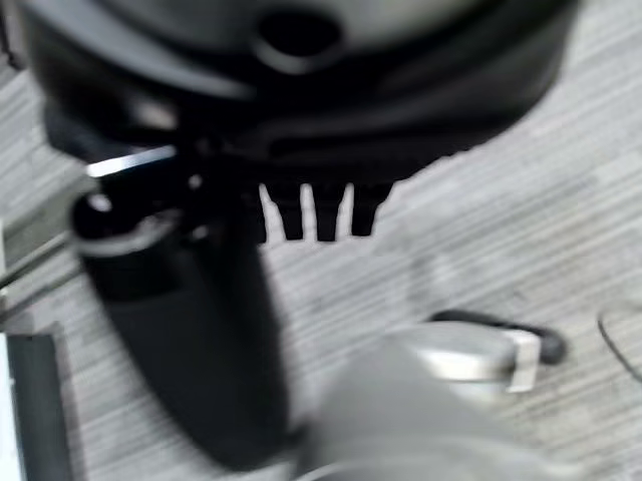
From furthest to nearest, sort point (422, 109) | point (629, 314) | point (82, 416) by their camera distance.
point (82, 416)
point (629, 314)
point (422, 109)

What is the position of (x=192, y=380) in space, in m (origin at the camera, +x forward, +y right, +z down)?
(0.073, -0.030, 0.031)

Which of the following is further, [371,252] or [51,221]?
[51,221]

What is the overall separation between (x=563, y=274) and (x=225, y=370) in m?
0.65

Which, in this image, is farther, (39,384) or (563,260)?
(39,384)

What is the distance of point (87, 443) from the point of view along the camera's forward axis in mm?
724

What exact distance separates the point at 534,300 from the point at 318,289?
0.42m

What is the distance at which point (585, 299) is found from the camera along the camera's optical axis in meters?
0.52

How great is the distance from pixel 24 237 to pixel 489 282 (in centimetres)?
124.4

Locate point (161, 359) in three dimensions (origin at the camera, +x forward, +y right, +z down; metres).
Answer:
(0.068, -0.036, 0.024)

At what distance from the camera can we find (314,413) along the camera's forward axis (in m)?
0.14

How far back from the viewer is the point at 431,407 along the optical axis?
0.461 ft

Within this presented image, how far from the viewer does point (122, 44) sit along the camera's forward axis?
0.141 feet

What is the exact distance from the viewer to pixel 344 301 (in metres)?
0.68

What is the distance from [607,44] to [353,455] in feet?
2.77

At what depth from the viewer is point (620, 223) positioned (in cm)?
52.0

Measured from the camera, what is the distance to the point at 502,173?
597mm

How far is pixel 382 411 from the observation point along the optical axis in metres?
0.14

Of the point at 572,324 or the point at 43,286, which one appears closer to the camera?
the point at 572,324

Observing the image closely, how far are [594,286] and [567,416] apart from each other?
227 millimetres

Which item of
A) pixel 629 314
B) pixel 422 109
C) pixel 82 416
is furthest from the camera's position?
pixel 82 416

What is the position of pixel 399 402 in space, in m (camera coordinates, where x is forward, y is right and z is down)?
(0.142, 0.038, 0.071)

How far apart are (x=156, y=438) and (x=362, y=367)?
2.372ft
